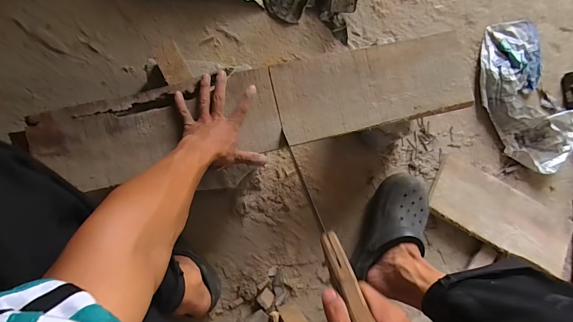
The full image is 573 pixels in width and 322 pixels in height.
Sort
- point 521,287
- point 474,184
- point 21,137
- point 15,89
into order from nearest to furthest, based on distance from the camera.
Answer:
point 521,287 → point 21,137 → point 15,89 → point 474,184

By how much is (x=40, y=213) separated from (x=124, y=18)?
0.58 m

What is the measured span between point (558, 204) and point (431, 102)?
501 mm

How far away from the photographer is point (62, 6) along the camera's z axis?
672 mm

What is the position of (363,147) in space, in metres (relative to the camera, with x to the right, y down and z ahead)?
(0.166, -0.028, 0.732)

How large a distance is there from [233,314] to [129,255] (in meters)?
0.49

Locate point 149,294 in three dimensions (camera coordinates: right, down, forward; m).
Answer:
(-0.100, 0.097, 0.237)

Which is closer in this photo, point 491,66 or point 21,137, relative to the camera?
point 21,137

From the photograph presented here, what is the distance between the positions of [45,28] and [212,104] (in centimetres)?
41.9

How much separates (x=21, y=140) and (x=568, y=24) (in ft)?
4.07

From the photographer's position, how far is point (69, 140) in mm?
537

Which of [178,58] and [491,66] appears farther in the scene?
[491,66]

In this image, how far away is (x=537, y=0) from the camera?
0.87 metres

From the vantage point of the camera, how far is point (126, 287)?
0.22 m

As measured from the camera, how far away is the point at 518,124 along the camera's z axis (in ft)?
2.63

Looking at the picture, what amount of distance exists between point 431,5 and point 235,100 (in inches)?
22.23

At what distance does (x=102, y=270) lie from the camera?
8.27 inches

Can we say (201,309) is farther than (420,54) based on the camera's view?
No

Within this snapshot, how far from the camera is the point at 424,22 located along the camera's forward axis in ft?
2.64

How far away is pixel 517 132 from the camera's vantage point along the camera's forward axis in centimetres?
81.1

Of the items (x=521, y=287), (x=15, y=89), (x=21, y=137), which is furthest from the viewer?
(x=15, y=89)

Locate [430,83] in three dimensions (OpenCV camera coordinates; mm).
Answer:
(257, -139, 613)

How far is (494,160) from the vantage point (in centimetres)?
81.1
